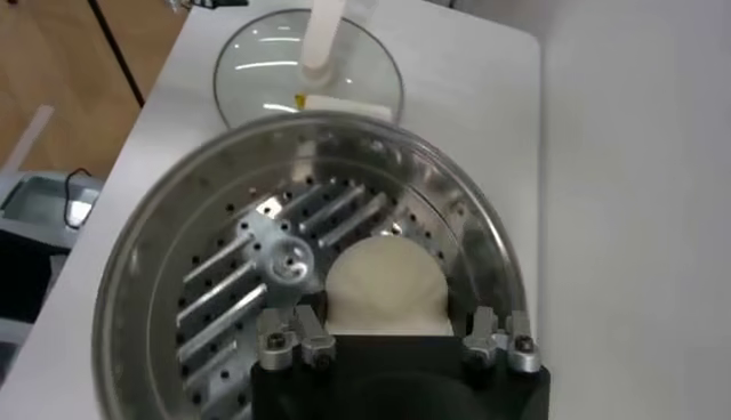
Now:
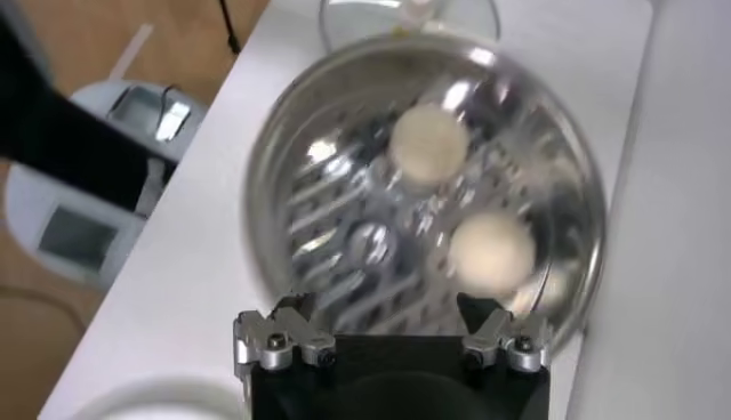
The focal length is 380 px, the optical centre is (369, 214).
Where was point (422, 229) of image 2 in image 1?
hidden
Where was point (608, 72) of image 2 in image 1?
[510, 110]
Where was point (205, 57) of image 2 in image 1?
[116, 134]
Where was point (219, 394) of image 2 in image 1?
out of view
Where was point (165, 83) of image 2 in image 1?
[69, 169]
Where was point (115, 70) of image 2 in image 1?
[11, 160]
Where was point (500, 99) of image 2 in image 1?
[399, 164]
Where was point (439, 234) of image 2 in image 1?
hidden
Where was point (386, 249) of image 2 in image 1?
hidden
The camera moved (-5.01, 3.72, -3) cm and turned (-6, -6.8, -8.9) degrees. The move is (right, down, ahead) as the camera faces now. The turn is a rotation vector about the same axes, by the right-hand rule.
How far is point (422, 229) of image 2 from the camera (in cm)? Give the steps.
Match in image 1: hidden, so can't triangulate
Estimated depth ≈ 36.5 cm
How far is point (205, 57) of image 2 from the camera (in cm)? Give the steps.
Match in image 1: (116, 134)
Lens distortion: small
Corrected for the turn = (116, 134) rotated by (6, 6.8, 8.9) degrees = (187, 64)
Parallax in x = 187 - 205 = -18 px
Pixels from centre = 187 - 369 = -182 px
Depth = (focal length × move right - pixels from centre × move ahead) / parallax = (380 × (-5.01) - (-182) × (-3)) / (-18) = (-1903.8 - 546) / (-18) = -2449.8 / (-18) = 136.1 cm
